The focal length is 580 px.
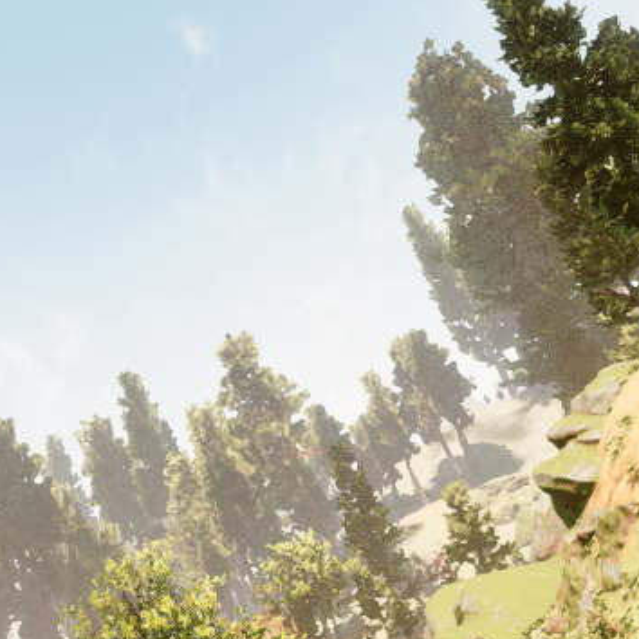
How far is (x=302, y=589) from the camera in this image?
53.9m

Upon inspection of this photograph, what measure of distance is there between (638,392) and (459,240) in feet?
185

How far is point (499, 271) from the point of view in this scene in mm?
84242

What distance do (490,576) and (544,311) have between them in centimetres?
4867

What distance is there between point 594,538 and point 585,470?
261 centimetres

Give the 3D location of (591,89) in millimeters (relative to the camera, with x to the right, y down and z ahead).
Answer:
(10088, -8348, 25290)

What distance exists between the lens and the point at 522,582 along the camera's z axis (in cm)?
3026

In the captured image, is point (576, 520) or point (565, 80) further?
point (565, 80)

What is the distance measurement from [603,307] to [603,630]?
27.2 meters

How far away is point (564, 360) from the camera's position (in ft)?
233

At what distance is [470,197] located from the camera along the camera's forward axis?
81086 mm

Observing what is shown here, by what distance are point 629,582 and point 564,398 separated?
2505 inches

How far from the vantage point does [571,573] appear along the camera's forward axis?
1964 cm

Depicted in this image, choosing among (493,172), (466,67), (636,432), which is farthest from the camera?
(466,67)

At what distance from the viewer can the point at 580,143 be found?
2476 cm

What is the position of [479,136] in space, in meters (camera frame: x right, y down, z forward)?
(20.00, -22.62, 83.55)

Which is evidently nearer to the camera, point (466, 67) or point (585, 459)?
point (585, 459)

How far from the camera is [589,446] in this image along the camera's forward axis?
2243cm

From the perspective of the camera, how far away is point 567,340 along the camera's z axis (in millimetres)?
72168

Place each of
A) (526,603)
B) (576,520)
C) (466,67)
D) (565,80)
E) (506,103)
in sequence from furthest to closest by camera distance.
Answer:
(466,67) → (506,103) → (526,603) → (565,80) → (576,520)

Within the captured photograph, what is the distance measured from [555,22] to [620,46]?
34.6 feet

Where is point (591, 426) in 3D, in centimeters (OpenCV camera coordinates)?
(1030, 440, 2325)

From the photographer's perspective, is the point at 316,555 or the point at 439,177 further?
the point at 439,177
